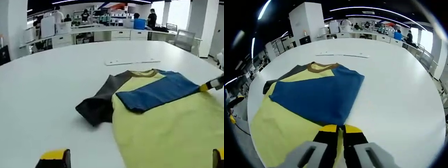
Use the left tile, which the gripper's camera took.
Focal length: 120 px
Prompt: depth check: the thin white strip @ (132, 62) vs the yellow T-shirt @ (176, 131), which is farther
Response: The thin white strip

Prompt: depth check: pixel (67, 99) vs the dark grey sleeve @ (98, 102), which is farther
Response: Pixel (67, 99)

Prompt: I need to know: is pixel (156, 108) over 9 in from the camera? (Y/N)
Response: Y

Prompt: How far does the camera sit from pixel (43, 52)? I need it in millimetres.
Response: 943 mm

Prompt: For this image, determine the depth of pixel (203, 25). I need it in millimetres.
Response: 3167 mm

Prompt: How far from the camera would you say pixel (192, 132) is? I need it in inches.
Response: 9 in

